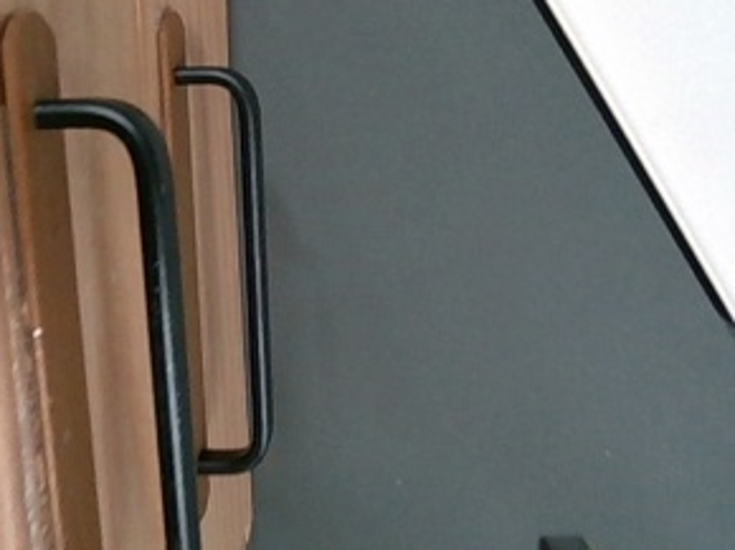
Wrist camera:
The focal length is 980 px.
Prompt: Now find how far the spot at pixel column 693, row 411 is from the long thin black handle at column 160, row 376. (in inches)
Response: 14.5 inches

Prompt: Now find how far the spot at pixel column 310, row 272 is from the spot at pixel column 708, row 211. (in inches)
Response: 8.1 inches

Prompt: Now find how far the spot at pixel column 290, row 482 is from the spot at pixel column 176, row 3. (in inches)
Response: 11.4 inches

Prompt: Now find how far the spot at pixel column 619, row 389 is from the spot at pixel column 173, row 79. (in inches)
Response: 11.7 inches

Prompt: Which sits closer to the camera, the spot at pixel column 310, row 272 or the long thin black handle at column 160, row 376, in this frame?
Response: the long thin black handle at column 160, row 376

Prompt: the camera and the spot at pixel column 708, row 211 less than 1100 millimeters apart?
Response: yes

